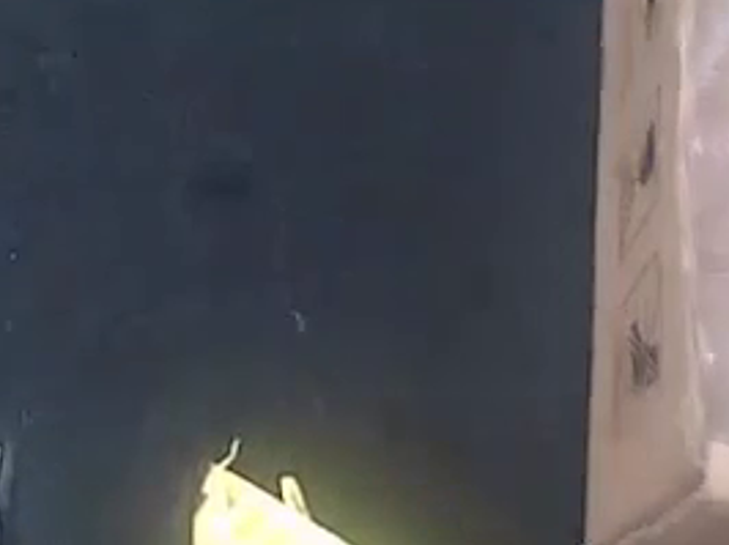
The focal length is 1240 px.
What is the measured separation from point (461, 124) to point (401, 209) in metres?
0.02

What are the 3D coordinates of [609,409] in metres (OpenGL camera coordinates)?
(0.038, -0.021, -0.207)

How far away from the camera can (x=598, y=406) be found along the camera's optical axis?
21.5 cm

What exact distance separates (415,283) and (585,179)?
0.123ft

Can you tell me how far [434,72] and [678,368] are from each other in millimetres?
88

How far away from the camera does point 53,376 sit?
0.688 feet

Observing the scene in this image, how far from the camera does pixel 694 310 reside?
0.18m

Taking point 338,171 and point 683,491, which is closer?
point 683,491

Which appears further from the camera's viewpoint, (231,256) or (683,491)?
(231,256)

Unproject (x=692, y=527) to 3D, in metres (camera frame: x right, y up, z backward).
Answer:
(0.042, -0.033, -0.176)

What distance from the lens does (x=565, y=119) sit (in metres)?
0.24

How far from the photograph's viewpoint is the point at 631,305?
204 millimetres

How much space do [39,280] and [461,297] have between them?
7.5cm

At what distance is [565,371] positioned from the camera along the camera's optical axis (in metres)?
0.22

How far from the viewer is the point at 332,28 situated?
0.802 feet

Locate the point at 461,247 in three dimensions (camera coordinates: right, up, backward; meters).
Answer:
(0.017, 0.004, -0.228)

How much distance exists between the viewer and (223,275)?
221 millimetres

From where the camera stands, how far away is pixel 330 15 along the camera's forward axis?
24.6 centimetres

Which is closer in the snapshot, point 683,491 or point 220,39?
point 683,491

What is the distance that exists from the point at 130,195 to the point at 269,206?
0.085 feet
